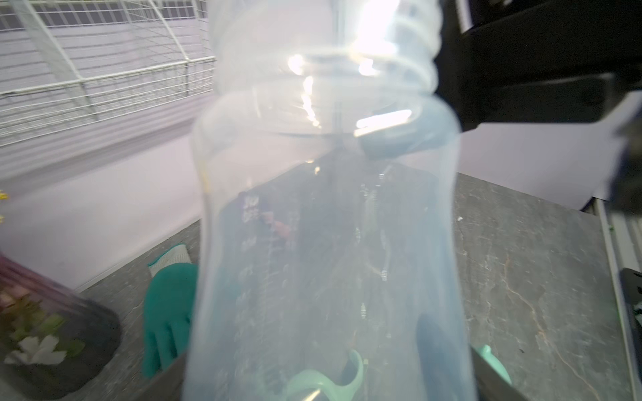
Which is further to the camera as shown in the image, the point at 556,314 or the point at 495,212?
the point at 495,212

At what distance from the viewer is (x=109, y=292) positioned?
1.265 feet

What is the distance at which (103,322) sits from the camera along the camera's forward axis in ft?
0.997

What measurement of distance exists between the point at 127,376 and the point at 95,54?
441 millimetres

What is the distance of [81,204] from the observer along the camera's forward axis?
37.9cm

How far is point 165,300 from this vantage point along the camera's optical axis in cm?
35.2

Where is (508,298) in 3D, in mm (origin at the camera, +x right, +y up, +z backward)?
(295, -152, -360)

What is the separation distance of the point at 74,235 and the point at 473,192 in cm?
82.5

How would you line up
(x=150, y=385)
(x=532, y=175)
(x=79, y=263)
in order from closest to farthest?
(x=150, y=385) < (x=79, y=263) < (x=532, y=175)

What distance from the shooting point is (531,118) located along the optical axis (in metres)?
0.083

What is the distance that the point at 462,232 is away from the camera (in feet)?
1.536

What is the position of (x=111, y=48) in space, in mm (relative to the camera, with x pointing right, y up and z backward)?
(-338, 222, -358)

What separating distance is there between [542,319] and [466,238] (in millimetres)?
155

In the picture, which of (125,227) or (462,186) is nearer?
(125,227)

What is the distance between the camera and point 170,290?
36.5 centimetres

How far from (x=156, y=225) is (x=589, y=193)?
99.1cm

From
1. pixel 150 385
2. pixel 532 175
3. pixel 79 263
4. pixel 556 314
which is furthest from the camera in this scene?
pixel 532 175

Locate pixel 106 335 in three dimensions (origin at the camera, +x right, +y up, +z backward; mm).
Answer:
(-294, -174, -303)

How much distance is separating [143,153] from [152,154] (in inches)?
0.60

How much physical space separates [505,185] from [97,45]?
0.909m

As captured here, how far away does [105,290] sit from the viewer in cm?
38.7

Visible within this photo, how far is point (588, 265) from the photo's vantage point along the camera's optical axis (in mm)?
402

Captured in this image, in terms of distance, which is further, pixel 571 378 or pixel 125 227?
pixel 125 227
